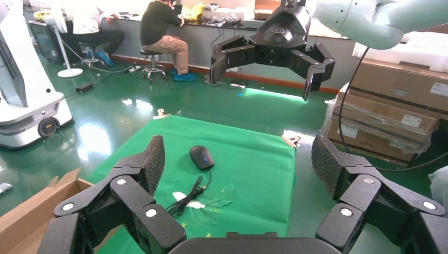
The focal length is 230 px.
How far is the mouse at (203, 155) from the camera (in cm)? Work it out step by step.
Actual span ≈ 5.7 cm
Edge pixels: (194, 162), (209, 152)
Span in pixels = √((209 - 194)² + (162 - 152)²) = 18 px
Depth = focal length · actual span / span in pixels = 230 · 5.7 / 18 = 72.8 cm
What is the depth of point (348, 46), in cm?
249.3
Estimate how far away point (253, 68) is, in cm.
324.6
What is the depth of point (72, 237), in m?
0.076
